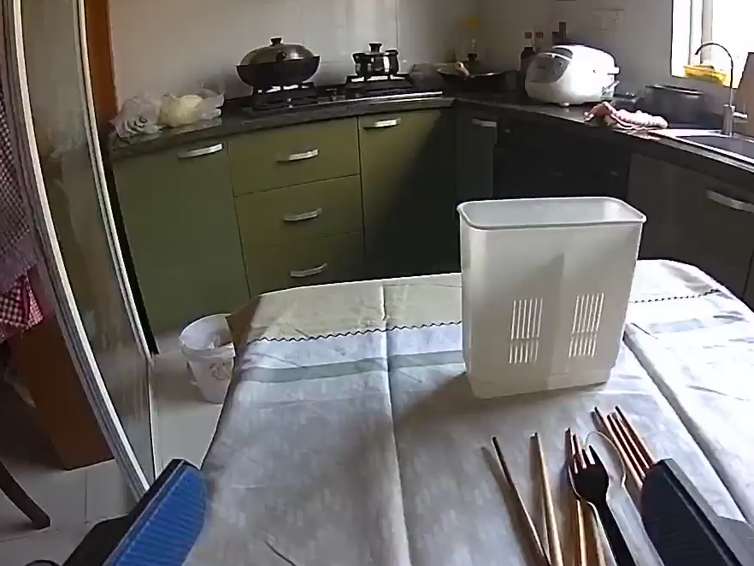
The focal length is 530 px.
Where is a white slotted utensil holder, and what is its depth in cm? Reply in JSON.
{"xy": [550, 295], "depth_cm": 40.1}
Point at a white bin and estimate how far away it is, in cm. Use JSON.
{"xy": [209, 355], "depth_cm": 149.2}
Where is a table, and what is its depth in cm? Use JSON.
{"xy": [340, 530], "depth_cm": 32.9}
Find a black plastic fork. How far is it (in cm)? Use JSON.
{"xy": [614, 539], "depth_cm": 30.4}
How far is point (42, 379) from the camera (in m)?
1.132
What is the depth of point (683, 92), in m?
1.434
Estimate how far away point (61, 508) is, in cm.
114.3
